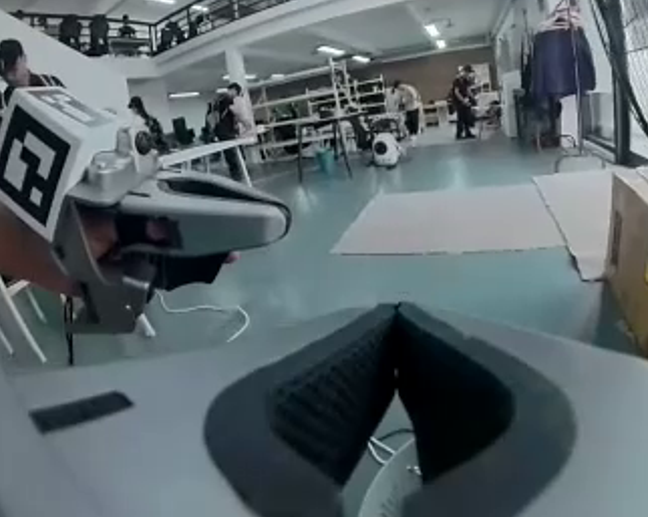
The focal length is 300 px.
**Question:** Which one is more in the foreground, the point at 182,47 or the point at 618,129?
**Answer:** the point at 618,129

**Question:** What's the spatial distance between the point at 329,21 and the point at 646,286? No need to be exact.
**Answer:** 17 feet

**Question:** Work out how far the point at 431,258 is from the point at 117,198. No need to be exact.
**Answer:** 5 feet

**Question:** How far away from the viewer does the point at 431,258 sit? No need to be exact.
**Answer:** 5 feet

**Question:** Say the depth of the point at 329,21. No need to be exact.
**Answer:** 13 feet

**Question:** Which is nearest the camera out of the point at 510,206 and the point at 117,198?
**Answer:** the point at 117,198

